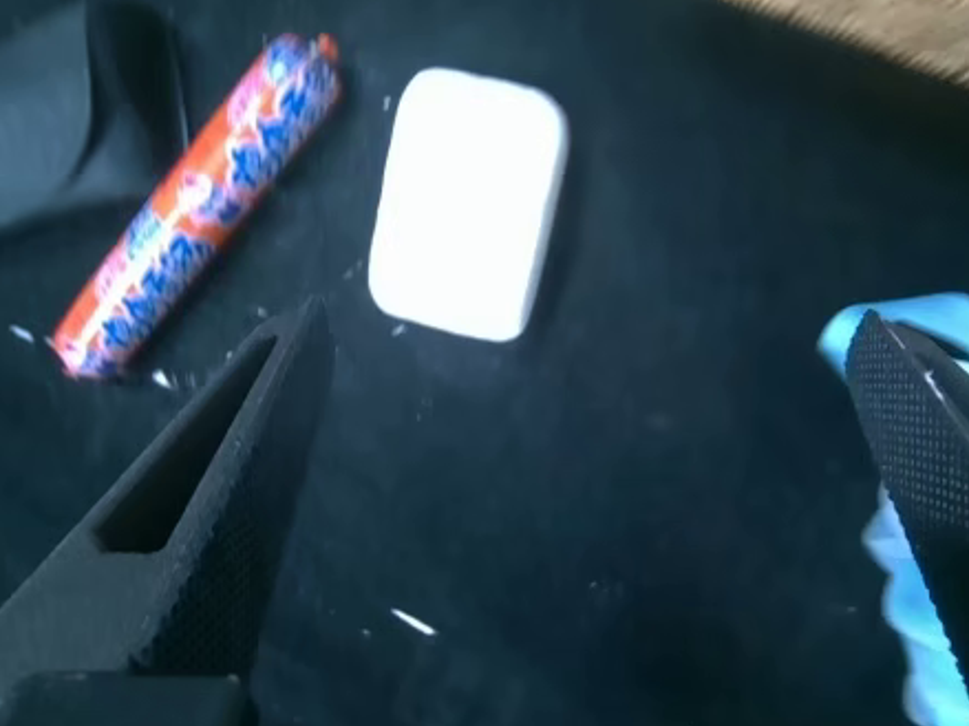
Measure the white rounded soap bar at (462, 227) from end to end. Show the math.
Physical size ≈ 8.6 cm
Opposite edges: (442, 328), (492, 80)
Size in the image = √((492 - 442)² + (328 - 80)²) = 253 px
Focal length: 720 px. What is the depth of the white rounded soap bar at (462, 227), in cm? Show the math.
Distance = focal length × physical size / size in the image = 720 × 8.6 / 253 = 24.5 cm
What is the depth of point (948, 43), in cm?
20.3
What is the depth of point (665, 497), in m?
0.268
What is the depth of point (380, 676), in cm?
31.2
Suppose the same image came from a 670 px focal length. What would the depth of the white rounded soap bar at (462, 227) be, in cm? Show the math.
Distance = focal length × physical size / size in the image = 670 × 8.6 / 253 = 22.8 cm
